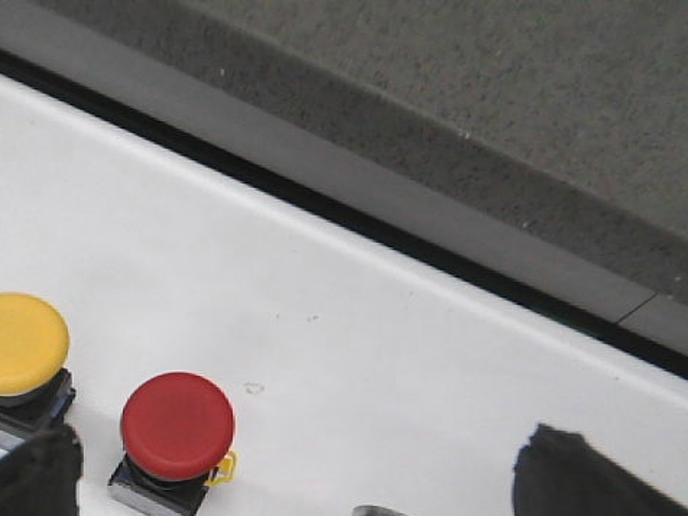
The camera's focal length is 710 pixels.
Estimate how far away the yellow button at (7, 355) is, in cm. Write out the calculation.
Physical size ≈ 3.6 cm
Edges: (7, 294), (7, 395)
Size in pixels = 395 − 294 = 101 px
Distance = focal length × physical size / size in pixels = 710 × 3.6 / 101 = 25.3 cm
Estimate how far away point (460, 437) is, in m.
0.353
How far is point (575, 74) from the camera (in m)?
0.373
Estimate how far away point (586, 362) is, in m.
0.402
